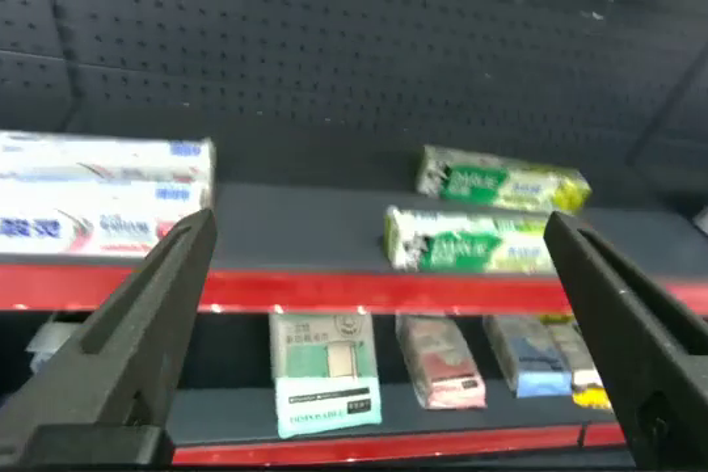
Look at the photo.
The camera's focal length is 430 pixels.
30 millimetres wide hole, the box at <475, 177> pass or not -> nope
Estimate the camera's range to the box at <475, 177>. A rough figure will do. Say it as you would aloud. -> five hundred forty-two millimetres
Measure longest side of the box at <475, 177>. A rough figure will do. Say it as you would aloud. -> two hundred twenty-two millimetres
